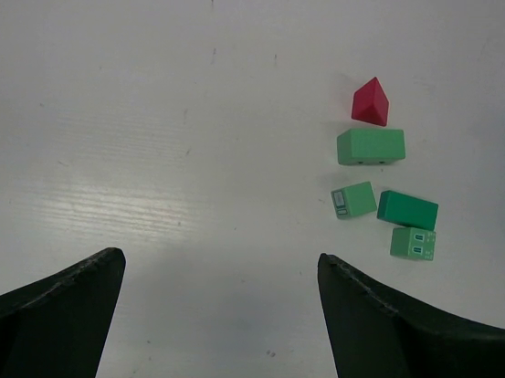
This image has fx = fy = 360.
If the photo is revealed on screen with a downward wipe, which of the windowed green block at (404, 210) or the red block at (370, 101) shows up first?

The red block

Which of the green cube at (412, 243) or the red block at (370, 101) sits with a smaller gap to the image's upper border?

The red block

Is the windowed green block at (404, 210) closer to the image's right edge than to its left edge?

Yes

Relative to the green cube at (412, 243), which way, left or right in the camera view, is the gripper's sideways misalignment?

Left

